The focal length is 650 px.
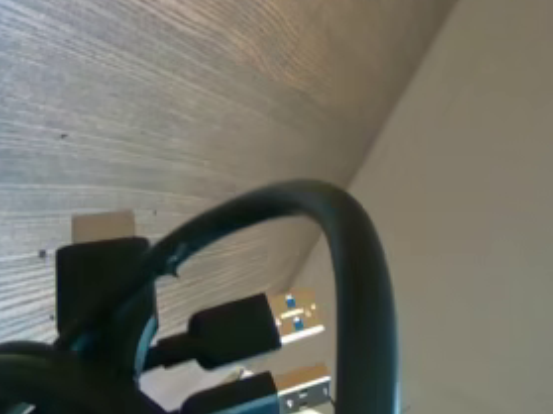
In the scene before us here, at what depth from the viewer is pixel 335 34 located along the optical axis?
49.5 centimetres

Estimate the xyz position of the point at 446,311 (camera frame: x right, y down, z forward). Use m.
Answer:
(0.237, 0.146, 0.866)

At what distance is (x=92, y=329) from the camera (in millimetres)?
131

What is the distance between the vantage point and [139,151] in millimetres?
336

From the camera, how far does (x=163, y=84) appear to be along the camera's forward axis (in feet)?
1.04

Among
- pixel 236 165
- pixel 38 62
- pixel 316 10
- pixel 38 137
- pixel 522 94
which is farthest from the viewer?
pixel 522 94

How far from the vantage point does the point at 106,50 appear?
0.27 m

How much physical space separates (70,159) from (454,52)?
2.235ft

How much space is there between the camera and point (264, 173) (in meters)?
0.53

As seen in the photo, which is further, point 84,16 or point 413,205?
point 413,205

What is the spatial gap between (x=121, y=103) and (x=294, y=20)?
0.515 ft

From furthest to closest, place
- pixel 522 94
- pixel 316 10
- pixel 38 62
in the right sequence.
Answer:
pixel 522 94, pixel 316 10, pixel 38 62

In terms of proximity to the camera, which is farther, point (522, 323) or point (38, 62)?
point (522, 323)

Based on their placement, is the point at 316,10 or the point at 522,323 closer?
the point at 316,10

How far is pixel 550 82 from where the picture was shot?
814mm

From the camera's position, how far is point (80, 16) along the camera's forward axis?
0.24 meters

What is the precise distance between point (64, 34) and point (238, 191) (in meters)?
0.27

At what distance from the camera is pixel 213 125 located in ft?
1.29

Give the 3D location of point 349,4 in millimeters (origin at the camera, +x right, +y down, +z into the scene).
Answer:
(56, -151, 485)

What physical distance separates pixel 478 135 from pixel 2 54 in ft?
2.36

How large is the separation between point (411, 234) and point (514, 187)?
0.505 ft

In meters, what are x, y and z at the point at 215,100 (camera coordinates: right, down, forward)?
(-0.034, -0.061, 0.378)

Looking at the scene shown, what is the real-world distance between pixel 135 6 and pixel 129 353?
17.7 cm
